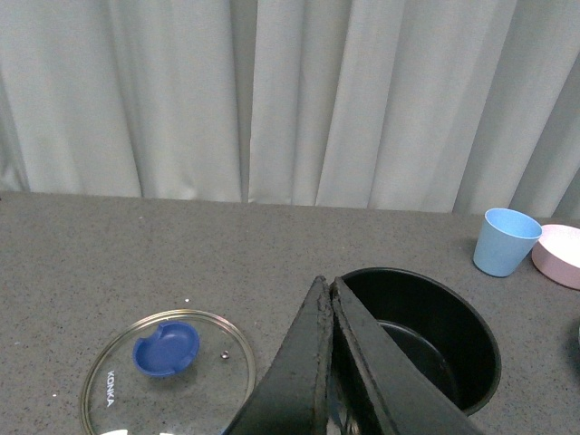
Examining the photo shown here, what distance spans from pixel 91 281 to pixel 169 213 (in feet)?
0.597

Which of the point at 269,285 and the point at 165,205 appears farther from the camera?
the point at 165,205

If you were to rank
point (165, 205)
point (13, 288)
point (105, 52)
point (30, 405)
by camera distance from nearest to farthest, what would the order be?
point (30, 405) → point (13, 288) → point (105, 52) → point (165, 205)

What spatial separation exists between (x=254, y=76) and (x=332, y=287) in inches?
19.56

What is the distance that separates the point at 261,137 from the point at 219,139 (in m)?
0.071

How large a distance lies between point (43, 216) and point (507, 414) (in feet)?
2.282

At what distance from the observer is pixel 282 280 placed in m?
0.506

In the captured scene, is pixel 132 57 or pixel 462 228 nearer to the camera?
pixel 132 57

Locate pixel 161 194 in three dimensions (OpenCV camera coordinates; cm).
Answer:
(-23.5, -5.4, 66.7)

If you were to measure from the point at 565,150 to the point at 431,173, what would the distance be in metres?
0.241

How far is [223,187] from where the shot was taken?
0.651 m

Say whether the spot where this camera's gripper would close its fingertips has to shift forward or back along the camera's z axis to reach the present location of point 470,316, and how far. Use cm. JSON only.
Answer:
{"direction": "forward", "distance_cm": 26.2}

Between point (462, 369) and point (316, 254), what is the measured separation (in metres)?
0.257

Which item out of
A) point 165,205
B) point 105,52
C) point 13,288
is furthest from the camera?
point 165,205

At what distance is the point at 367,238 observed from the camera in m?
0.606

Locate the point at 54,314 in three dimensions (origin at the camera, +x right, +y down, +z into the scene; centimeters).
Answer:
(-28.0, 10.8, 42.8)

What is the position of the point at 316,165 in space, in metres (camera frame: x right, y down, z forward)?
(0.049, -0.102, 0.640)

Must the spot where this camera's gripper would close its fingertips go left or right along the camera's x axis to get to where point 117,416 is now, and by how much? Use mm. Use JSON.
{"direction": "left", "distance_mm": 170}

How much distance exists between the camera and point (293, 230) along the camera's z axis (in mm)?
609

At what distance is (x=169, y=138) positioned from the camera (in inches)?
23.79

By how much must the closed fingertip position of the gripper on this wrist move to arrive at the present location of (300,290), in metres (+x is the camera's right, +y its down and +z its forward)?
(0.005, 0.073, 0.389)

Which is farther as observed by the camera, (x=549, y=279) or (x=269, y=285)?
(x=549, y=279)

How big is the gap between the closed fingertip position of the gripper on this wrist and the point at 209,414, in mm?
302

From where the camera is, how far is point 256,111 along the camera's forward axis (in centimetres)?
55.6

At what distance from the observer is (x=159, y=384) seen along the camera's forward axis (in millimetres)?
362

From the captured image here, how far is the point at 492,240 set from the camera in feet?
1.701

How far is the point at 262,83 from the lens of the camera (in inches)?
21.01
